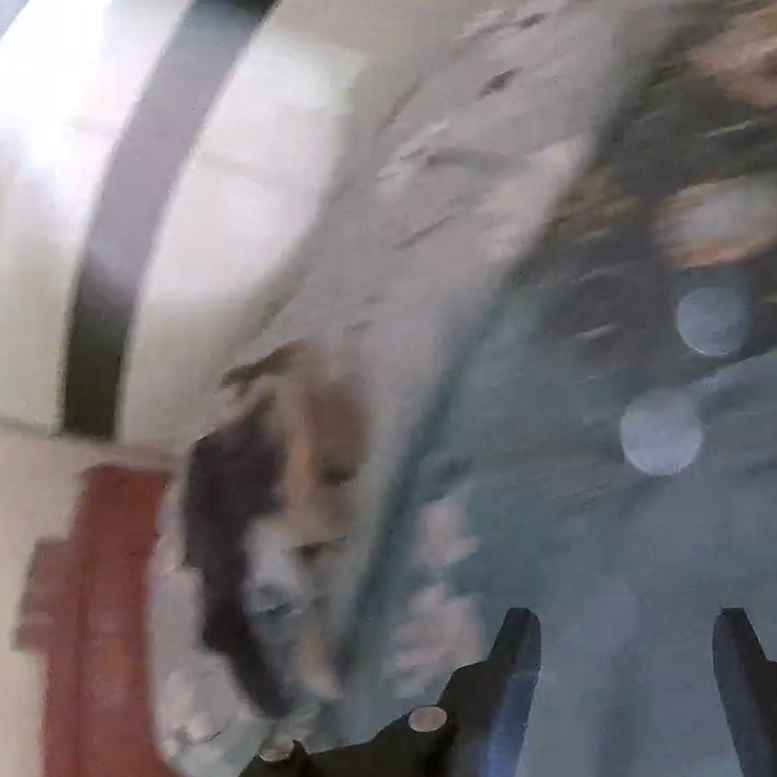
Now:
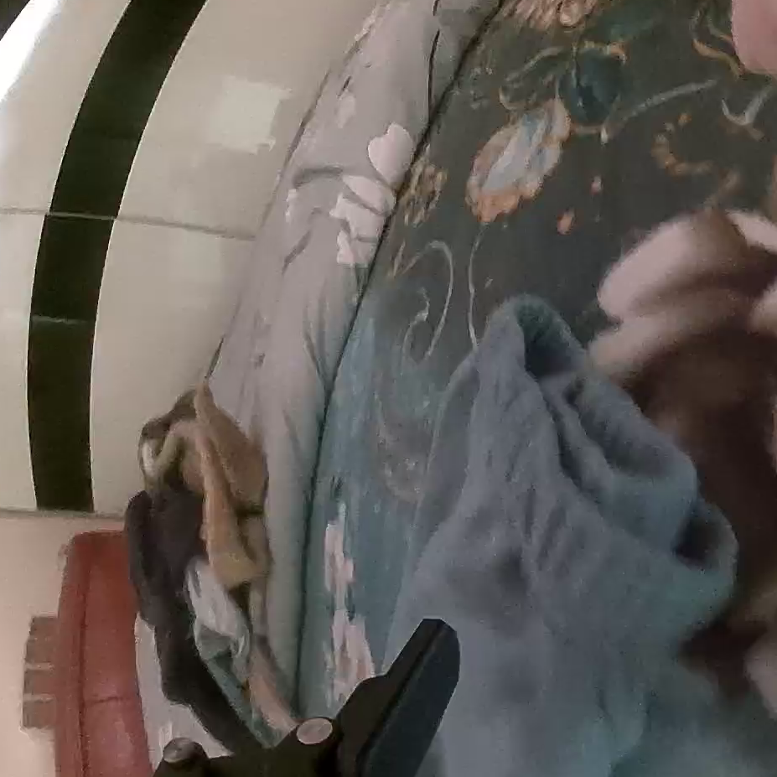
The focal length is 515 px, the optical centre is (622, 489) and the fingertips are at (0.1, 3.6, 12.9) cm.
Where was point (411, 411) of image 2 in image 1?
[575, 419]
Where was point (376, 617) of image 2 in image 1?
[497, 598]
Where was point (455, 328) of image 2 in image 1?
[634, 356]
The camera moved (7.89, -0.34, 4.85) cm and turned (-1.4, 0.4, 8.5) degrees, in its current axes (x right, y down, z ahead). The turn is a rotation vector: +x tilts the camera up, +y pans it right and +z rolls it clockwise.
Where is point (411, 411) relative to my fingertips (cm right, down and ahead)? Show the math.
Match in image 1: (575, 419)
Lens distortion: too large to triangulate
Depth by eye ≈ 26.3 cm
Right of the camera ≈ -11.5 cm
Down from the camera ≈ -4.2 cm
From the fingertips = (right, down, depth) − fingertips = (-11.5, -4.2, 26.3) − (0.1, 3.6, 12.9) = (-11.6, -7.8, 13.4) cm
Would the fingertips close on that exact spot? no
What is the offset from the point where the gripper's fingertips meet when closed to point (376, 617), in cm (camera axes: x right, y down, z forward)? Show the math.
Match in image 1: (497, 598)
Lens distortion: too large to triangulate
Depth by eye ≈ 30.2 cm
Right of the camera ≈ -16.0 cm
Down from the camera ≈ 8.4 cm
From the fingertips = (right, down, depth) − fingertips = (-16.0, 8.4, 30.2) − (0.1, 3.6, 12.9) = (-16.1, 4.8, 17.3) cm
Would the fingertips close on that exact spot? no
